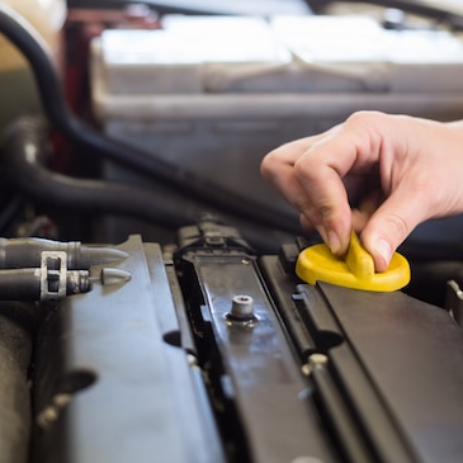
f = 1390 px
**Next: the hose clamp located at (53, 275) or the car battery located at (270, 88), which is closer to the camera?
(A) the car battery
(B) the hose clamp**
B

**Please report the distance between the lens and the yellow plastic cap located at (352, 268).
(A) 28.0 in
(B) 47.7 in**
A

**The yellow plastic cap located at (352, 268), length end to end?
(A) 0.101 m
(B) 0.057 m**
B

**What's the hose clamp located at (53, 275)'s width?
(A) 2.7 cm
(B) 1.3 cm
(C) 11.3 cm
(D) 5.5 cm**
B

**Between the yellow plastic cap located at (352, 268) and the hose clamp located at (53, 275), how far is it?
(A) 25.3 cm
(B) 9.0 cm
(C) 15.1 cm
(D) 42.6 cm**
C

